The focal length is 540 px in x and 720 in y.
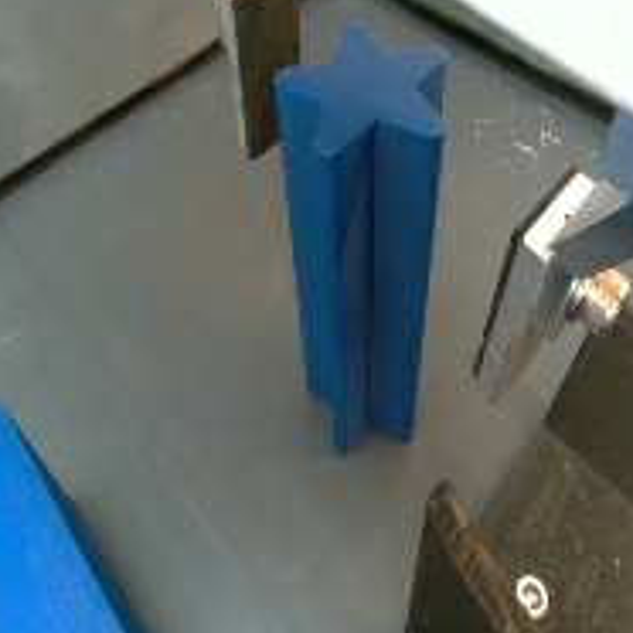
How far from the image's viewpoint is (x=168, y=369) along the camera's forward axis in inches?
8.51

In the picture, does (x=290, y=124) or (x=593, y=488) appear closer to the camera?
(x=290, y=124)

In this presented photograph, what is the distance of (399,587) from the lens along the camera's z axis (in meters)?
0.167

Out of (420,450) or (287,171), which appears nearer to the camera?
(287,171)

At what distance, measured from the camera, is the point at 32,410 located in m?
0.211

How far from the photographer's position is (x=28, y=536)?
5.14 inches

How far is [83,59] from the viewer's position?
0.291 meters

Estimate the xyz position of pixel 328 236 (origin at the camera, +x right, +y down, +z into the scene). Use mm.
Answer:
(3, -14, 130)

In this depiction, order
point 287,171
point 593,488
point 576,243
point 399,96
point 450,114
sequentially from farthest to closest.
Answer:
point 450,114
point 593,488
point 287,171
point 399,96
point 576,243

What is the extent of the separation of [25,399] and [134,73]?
156mm

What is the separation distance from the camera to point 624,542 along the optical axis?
0.162 m

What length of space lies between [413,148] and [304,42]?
23.7cm

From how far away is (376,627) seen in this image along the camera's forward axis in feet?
0.530

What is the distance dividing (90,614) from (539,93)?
0.938ft

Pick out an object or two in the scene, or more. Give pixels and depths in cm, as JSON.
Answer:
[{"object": "dark fixture", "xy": [631, 549], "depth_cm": 16.1}, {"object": "post", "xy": [365, 243], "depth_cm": 14.1}]

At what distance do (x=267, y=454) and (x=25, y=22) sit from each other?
21.4cm

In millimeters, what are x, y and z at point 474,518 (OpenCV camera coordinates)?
(54, 51, 176)

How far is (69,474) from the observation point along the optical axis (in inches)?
7.69
